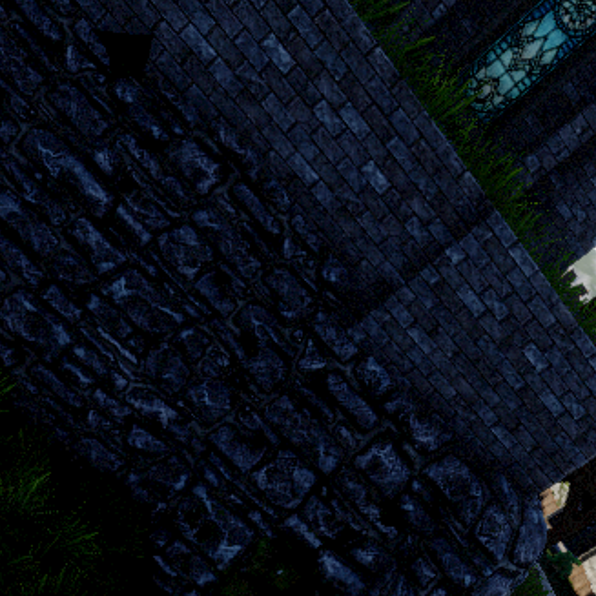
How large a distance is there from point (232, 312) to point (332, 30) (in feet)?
10.2

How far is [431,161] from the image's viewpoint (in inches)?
259

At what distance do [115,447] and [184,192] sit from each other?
3085 mm

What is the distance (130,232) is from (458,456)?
4706mm

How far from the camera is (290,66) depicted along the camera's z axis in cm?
661

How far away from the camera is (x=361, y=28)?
640 cm

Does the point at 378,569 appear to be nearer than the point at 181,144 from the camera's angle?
No

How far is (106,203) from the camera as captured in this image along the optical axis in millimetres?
7034

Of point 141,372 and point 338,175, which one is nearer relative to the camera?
point 338,175

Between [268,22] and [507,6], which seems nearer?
[268,22]

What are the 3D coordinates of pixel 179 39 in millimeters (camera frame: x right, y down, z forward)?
(-1085, -2469, 6747)

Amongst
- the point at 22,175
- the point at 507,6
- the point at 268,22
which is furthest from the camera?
the point at 507,6

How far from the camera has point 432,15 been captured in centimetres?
1001

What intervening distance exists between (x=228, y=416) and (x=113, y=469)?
4.98 feet

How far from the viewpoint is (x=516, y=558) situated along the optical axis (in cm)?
703

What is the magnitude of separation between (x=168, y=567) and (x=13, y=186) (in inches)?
187

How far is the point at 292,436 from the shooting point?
23.7ft

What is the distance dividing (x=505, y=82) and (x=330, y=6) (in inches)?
207

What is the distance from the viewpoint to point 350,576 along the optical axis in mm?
7320

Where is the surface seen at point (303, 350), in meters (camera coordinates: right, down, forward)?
(0.09, 0.67, 7.14)

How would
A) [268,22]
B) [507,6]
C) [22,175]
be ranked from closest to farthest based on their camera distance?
[268,22] → [22,175] → [507,6]

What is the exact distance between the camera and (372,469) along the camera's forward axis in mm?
7181

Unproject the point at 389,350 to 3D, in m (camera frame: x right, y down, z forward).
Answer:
(1.12, 0.67, 7.09)
